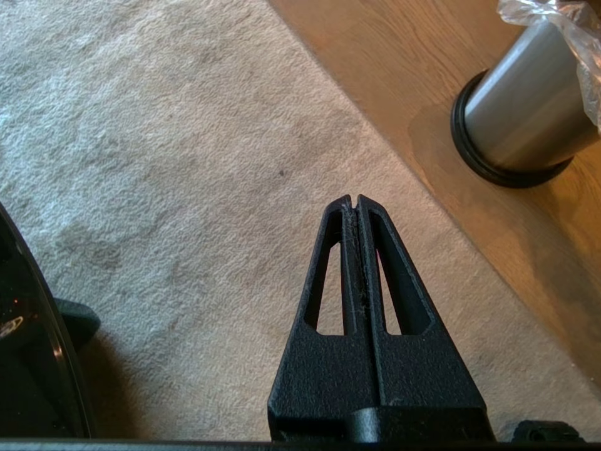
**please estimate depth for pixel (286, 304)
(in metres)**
0.692 m.

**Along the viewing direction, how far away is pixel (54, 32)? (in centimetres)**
81.0 cm.

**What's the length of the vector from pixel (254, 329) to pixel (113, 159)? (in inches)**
15.6 in.

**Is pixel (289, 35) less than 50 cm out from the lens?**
No.

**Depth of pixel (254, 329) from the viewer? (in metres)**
0.683 m.

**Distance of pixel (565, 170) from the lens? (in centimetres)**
73.1 cm.

